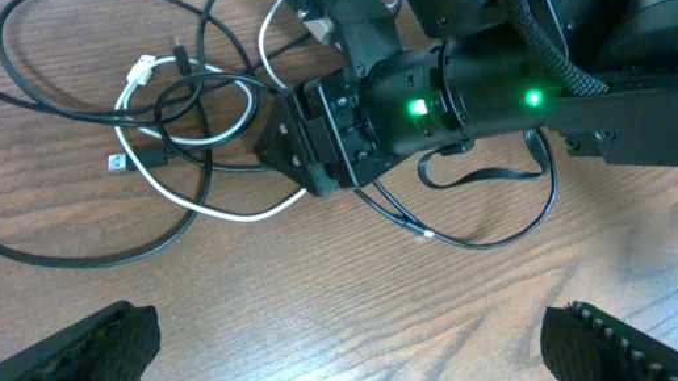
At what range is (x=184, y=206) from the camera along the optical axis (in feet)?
1.032

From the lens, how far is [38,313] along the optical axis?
0.277 metres

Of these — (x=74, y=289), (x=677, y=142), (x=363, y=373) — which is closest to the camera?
(x=677, y=142)

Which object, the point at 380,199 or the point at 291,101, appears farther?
the point at 380,199

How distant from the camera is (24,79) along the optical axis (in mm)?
311

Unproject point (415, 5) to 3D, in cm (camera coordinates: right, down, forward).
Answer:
(3.3, -7.8, 17.7)

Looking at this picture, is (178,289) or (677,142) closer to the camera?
(677,142)

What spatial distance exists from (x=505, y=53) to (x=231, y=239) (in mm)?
225

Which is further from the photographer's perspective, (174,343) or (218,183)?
(218,183)

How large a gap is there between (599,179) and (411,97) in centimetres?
30.0

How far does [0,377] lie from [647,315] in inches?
18.50

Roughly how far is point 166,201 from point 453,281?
23.1 centimetres

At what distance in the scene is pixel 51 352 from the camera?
0.070 metres

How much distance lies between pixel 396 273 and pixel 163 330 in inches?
6.75

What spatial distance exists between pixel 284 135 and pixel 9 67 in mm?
208

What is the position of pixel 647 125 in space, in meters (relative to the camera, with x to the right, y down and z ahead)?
(0.099, -0.021, 0.132)

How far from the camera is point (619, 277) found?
388 millimetres

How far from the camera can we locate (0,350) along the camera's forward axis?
267 millimetres

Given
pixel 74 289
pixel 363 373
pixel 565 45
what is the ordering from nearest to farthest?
pixel 565 45 < pixel 74 289 < pixel 363 373

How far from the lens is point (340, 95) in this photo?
23.6 cm

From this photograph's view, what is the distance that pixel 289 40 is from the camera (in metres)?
0.371

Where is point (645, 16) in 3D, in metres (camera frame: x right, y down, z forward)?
(0.099, -0.056, 0.131)

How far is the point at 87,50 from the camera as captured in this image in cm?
32.7
